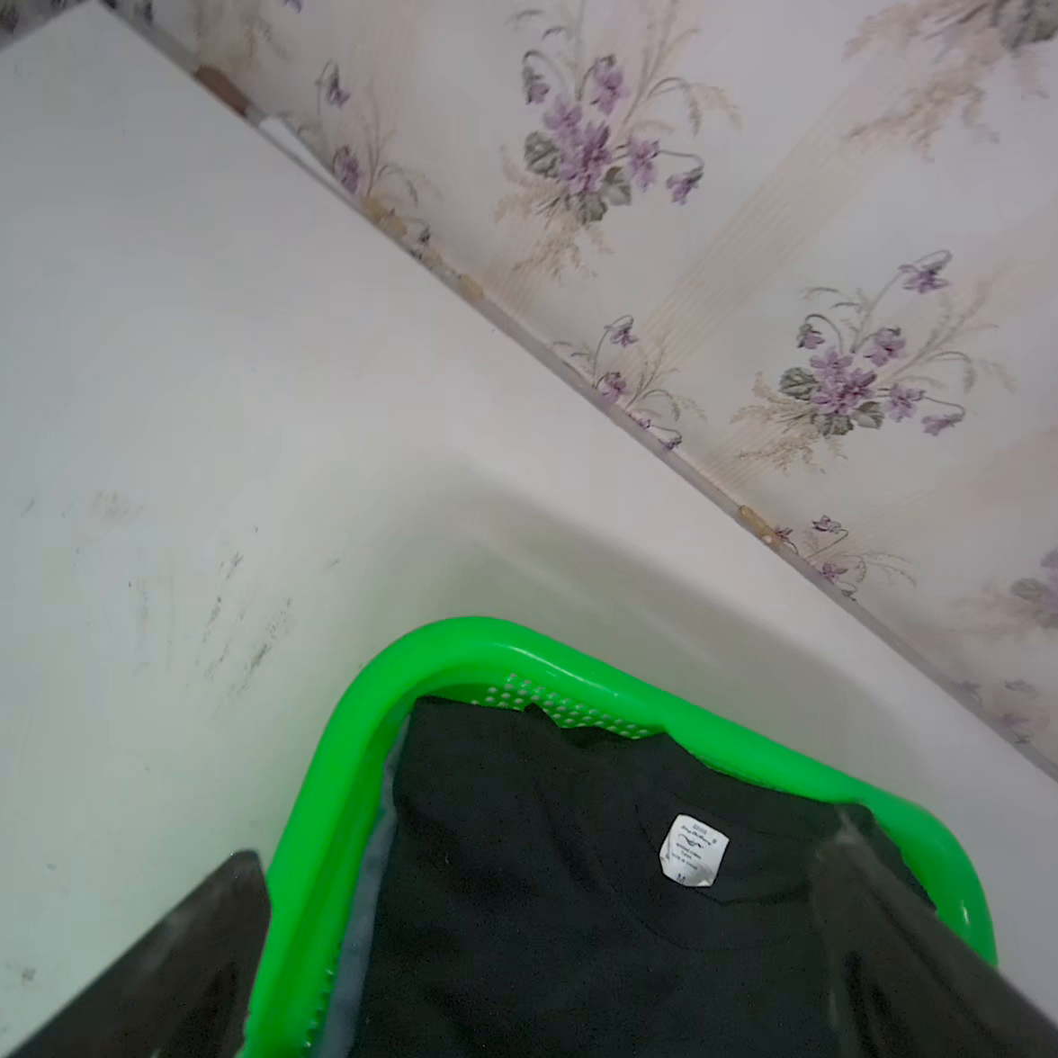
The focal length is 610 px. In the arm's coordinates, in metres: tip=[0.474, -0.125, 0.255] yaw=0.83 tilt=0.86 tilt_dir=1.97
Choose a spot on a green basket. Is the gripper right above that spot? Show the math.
Green basket: pixel (485, 661)
Where the gripper would land: (365, 786)
Offset right in the image ≈ 0.043 m
Offset up in the image ≈ 0.046 m
Image right, in the arm's axes = (cos(yaw), sin(yaw)) = (cos(0.83), sin(0.83)) = (0.675, 0.738)
Image up, in the arm's axes = (-sin(yaw), cos(yaw)) = (-0.738, 0.675)
Move = offset right × image right + offset up × image up = 0.043 × (0.675, 0.738) + 0.046 × (-0.738, 0.675) = (-0.005, 0.063) m
New position = tip + move = (0.474, -0.125) + (-0.005, 0.063) = (0.469, -0.062) m
Distance to move = √((-0.005)² + 0.063²) = 0.063 m
Lined up (within 0.02 m)? 0.063 ≥ 0.02, so no
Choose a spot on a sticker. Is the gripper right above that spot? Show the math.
Sticker: pixel (695, 845)
Where the gripper would land: (365, 786)
Offset right in the image ≈ 0.176 m
Offset up in the image ≈ -0.035 m
Image right, in the arm's axes = (cos(yaw), sin(yaw)) = (cos(0.83), sin(0.83)) = (0.675, 0.738)
Image up, in the arm's axes = (-sin(yaw), cos(yaw)) = (-0.738, 0.675)
Move = offset right × image right + offset up × image up = 0.176 × (0.675, 0.738) + (-0.035) × (-0.738, 0.675) = (0.145, 0.106) m
New position = tip + move = (0.474, -0.125) + (0.145, 0.106) = (0.619, -0.019) m
Distance to move = √(0.145² + 0.106²) = 0.180 m
Lined up (within 0.02 m)? 0.180 ≥ 0.02, so no
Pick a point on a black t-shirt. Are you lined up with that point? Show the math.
Black t-shirt: pixel (551, 961)
Where the gripper would land: (365, 786)
Offset right in the image ≈ 0.096 m
Offset up in the image ≈ -0.079 m
Image right, in the arm's axes = (cos(yaw), sin(yaw)) = (cos(0.83), sin(0.83)) = (0.675, 0.738)
Image up, in the arm's axes = (-sin(yaw), cos(yaw)) = (-0.738, 0.675)
Move = offset right × image right + offset up × image up = 0.096 × (0.675, 0.738) + (-0.079) × (-0.738, 0.675) = (0.123, 0.018) m
New position = tip + move = (0.474, -0.125) + (0.123, 0.018) = (0.597, -0.107) m
Distance to move = √(0.123² + 0.018²) = 0.124 m
Lined up (within 0.02 m)? 0.124 ≥ 0.02, so no
